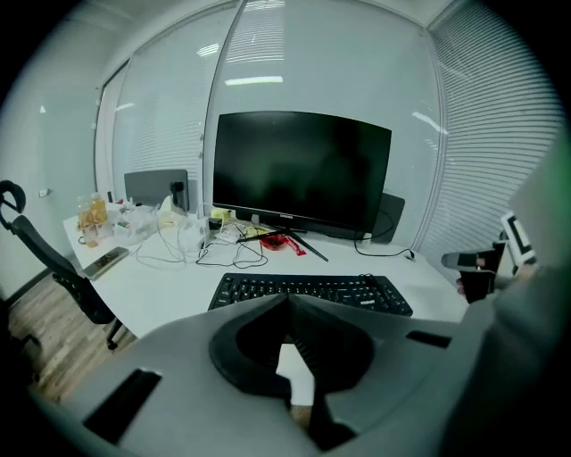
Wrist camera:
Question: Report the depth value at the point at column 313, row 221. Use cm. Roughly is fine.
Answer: Approximately 46 cm.

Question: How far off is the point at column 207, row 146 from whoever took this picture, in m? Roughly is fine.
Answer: 0.58 m.

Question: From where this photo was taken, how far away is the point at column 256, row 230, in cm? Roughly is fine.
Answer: Its depth is about 56 cm.

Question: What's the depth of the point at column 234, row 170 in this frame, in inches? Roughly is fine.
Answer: The depth is 18 in.

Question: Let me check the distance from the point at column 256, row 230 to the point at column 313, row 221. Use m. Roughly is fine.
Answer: Somewhere around 0.25 m.

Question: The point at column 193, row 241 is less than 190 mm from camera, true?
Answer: No

